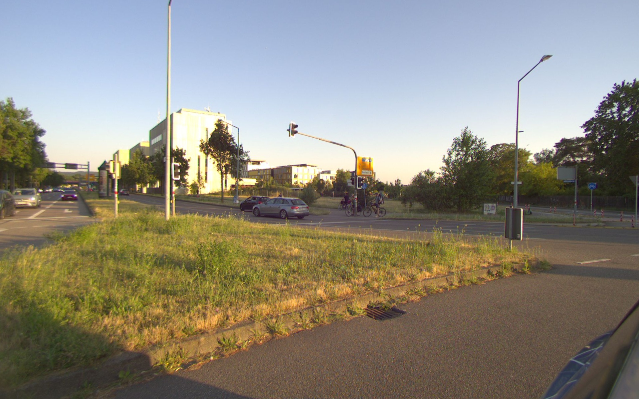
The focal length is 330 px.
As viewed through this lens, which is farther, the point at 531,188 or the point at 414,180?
the point at 531,188

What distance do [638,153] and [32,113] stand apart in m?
93.3

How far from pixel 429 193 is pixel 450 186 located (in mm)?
2254

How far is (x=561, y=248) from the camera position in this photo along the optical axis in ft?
32.5

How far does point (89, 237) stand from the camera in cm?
805

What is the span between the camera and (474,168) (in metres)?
30.6

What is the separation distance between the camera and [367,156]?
26623 mm

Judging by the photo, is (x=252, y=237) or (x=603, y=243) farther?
(x=603, y=243)

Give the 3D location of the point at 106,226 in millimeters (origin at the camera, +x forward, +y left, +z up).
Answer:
(11534, 7268, -1053)

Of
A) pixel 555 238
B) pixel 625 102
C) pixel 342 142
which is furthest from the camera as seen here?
pixel 625 102

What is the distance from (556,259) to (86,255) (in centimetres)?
1043

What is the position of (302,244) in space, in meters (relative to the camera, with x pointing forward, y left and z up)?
(8.42, 0.32, -1.20)

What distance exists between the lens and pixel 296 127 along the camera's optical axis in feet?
71.9

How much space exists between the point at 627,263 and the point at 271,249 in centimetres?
818

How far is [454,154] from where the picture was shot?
104ft

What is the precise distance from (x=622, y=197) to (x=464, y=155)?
33.7 m

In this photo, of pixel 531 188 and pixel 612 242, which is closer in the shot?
pixel 612 242

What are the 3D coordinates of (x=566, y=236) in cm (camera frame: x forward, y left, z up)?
(1305, -992, -157)

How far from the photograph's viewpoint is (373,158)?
2703 centimetres

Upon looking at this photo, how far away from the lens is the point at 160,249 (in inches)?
285

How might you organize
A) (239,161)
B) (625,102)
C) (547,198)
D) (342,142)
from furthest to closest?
(547,198), (625,102), (239,161), (342,142)

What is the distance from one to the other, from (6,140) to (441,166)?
5473cm

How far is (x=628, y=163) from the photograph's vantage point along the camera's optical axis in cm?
5349
